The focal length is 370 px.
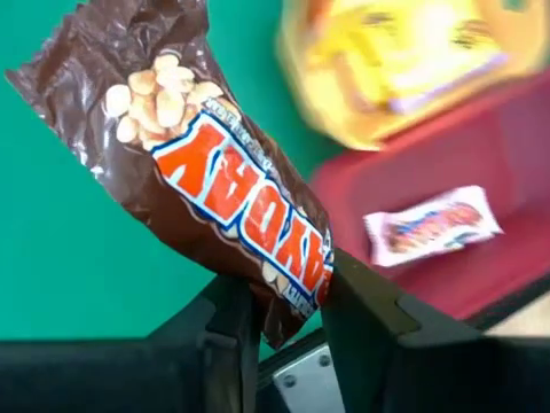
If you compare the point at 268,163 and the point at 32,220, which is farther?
the point at 32,220

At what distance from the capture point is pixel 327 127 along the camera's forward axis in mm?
212

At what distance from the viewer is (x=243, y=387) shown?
0.073 meters

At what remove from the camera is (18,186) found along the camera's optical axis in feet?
0.733

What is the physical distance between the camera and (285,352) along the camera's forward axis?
28.6 cm

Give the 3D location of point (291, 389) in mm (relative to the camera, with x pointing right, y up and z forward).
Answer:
(12, -137, 279)

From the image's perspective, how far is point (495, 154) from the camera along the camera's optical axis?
316 mm

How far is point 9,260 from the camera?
0.229 metres

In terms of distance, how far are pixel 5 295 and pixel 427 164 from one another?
1.049 feet

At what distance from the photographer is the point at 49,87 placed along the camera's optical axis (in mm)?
62

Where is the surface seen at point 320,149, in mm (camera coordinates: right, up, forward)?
(32, 41, 275)

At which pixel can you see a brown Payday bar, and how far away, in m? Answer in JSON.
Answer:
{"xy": [211, 161], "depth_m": 0.070}

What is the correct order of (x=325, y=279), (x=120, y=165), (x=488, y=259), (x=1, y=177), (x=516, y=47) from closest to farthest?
(x=120, y=165) → (x=325, y=279) → (x=1, y=177) → (x=516, y=47) → (x=488, y=259)

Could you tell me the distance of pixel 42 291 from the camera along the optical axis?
9.38 inches

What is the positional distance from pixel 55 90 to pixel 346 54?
0.660 ft

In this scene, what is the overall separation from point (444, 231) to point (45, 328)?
0.965 feet

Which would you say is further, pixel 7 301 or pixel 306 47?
pixel 7 301

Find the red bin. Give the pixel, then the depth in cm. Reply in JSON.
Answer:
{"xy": [526, 149], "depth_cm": 30.3}

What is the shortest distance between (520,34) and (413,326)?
26.3 cm
